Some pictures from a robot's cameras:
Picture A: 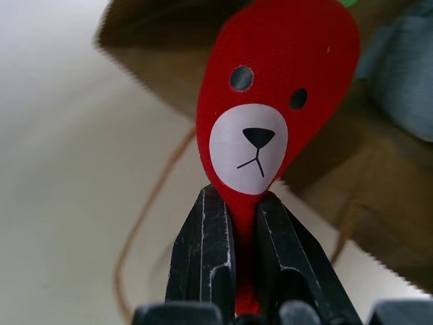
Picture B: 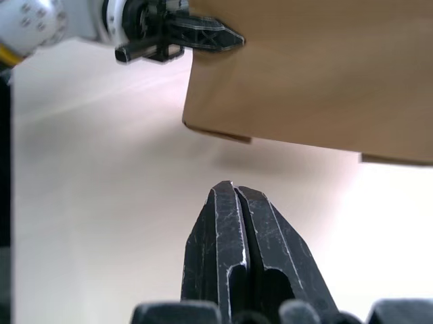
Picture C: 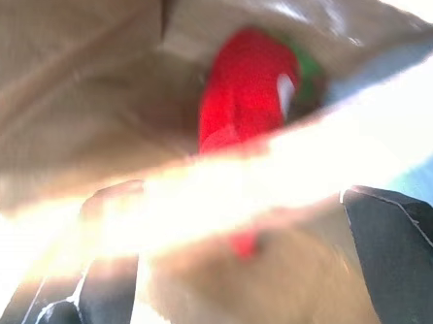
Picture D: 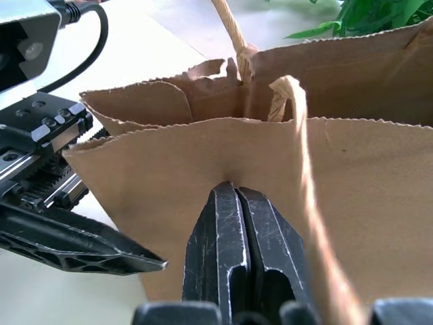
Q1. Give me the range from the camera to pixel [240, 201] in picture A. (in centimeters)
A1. About 7.7 cm

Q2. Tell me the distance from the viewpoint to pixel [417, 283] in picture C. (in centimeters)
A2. About 7.5 cm

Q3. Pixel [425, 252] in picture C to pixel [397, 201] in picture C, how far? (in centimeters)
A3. About 1.3 cm

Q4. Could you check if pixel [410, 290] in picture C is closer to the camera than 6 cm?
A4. Nope

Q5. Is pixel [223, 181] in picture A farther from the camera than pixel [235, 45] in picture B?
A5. Nope

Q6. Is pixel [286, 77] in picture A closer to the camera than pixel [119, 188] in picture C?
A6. Yep

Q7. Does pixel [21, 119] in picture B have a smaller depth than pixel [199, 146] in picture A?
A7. Nope

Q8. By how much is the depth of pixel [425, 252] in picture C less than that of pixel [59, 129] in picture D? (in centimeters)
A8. 5.9 cm

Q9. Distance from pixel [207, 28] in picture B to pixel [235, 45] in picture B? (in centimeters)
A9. About 2.5 cm

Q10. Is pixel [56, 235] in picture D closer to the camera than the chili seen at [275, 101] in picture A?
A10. Nope

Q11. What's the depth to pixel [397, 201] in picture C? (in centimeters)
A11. About 8.2 cm

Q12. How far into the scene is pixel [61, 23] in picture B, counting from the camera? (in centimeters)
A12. About 23.6 cm

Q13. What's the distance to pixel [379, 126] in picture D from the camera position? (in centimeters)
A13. About 9.5 cm

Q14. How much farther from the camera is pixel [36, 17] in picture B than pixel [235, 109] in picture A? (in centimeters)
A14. 15.2 cm

